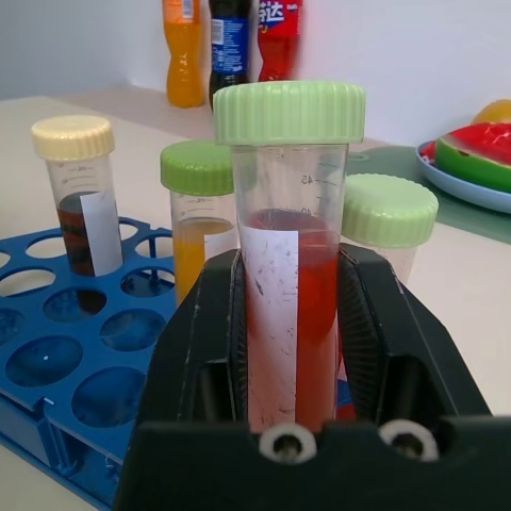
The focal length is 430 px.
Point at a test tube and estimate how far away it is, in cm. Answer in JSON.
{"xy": [77, 144], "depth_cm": 18.4}
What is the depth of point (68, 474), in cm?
16.2
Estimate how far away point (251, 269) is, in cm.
9.3
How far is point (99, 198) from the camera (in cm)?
20.6
